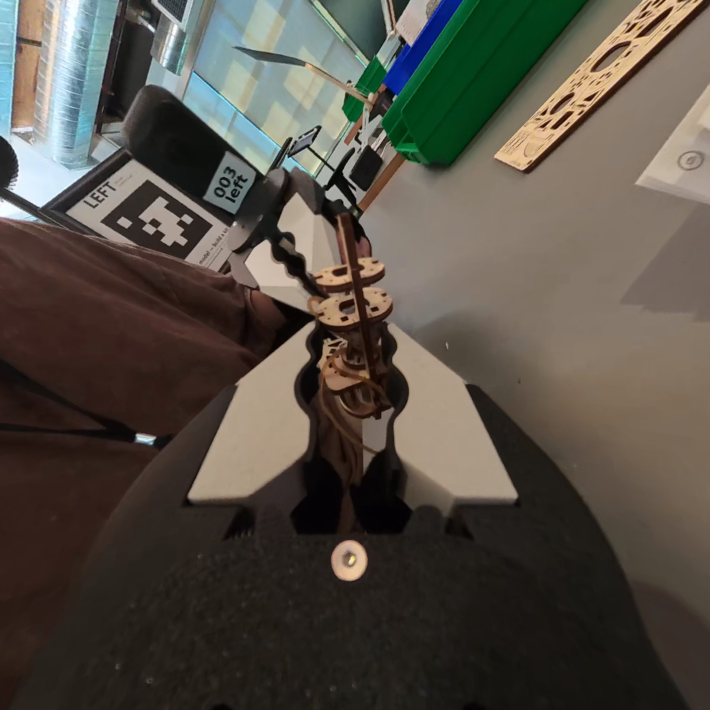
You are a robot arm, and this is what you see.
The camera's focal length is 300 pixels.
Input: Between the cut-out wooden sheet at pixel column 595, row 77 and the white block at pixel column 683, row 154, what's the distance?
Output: Roughly 0.257 meters.
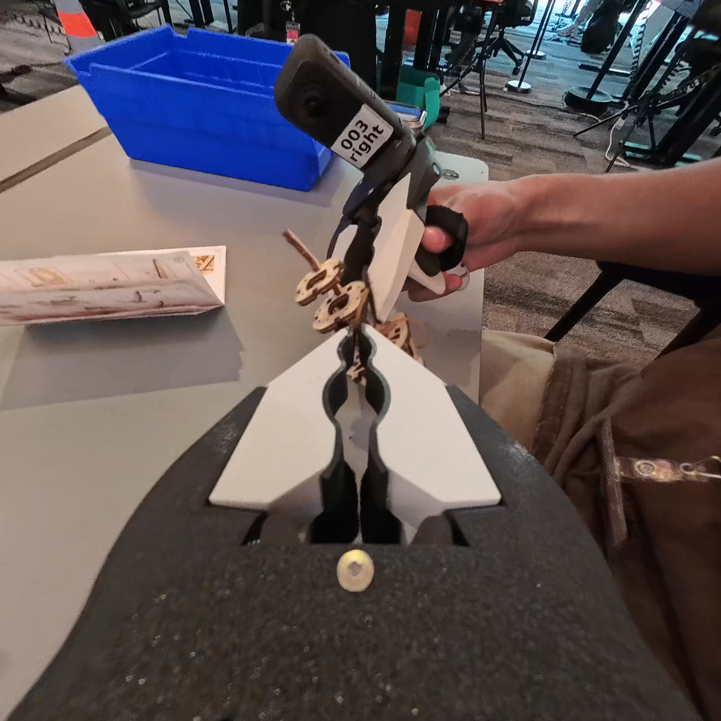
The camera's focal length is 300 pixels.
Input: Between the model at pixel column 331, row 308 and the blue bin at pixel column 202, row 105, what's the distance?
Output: Roughly 0.365 meters.
